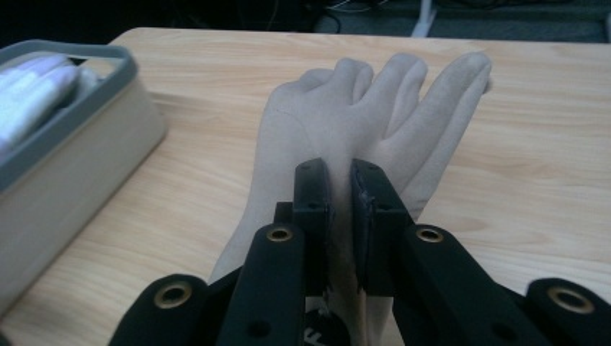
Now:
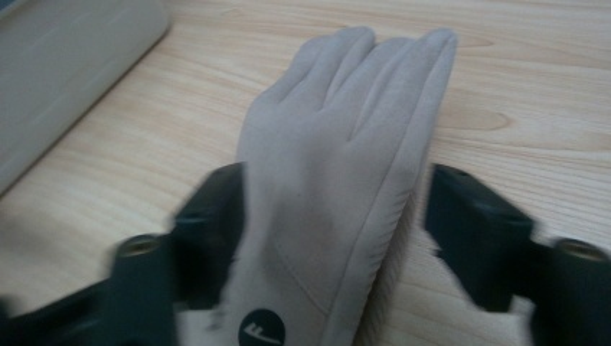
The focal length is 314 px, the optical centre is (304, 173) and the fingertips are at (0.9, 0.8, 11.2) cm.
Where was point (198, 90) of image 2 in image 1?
[188, 187]
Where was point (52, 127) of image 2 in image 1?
[75, 224]
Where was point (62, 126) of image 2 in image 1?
[82, 222]
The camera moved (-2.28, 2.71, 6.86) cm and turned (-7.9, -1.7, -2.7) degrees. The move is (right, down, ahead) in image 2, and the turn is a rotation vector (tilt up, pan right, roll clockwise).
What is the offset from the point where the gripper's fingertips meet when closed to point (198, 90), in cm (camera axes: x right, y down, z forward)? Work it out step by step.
In image 1: (188, 187)
Lens distortion: small
Without the rotation = (188, 187) rotated by (7.9, 1.7, 2.7) degrees = (198, 138)
Disparity in y = 138 - 90 = 48 px
Pixels from centre = 138 - 173 = -35 px
Depth = (focal length * move down - pixels from centre * move ahead) / disparity = (314 * 2.71 - (-35) * 6.86) / 48 = (850.94 - (-240.1)) / 48 = 1091.04 / 48 = 22.7 cm
Right of the camera = (x - centre x) * depth / focal length = (198 - 304) * 22.7 / 314 = -7.7 cm
Down from the camera = (y - centre y) * depth / focal length = (90 - 173) * 22.7 / 314 = -6.0 cm
Offset = (right, down, depth) - fingertips = (-7.7, -6.0, 22.7) - (0.9, 0.8, 11.2) = (-8.6, -6.8, 11.5) cm
Between the fingers? no
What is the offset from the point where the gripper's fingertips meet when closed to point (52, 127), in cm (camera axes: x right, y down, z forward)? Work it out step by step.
In image 1: (75, 224)
Lens distortion: small
Without the rotation = (75, 224) rotated by (7.9, 1.7, 2.7) degrees = (90, 169)
Disparity in y = 169 - 127 = 42 px
Pixels from centre = 169 - 173 = -4 px
Depth = (focal length * move down - pixels from centre * move ahead) / disparity = (314 * 2.71 - (-4) * 6.86) / 42 = (850.94 - (-27.44)) / 42 = 878.38 / 42 = 20.9 cm
Right of the camera ~ -17.0 cm
Down from the camera ~ -3.1 cm
Offset = (right, down, depth) - fingertips = (-17.0, -3.1, 20.9) - (0.9, 0.8, 11.2) = (-17.9, -3.9, 9.7) cm
Between the fingers? no
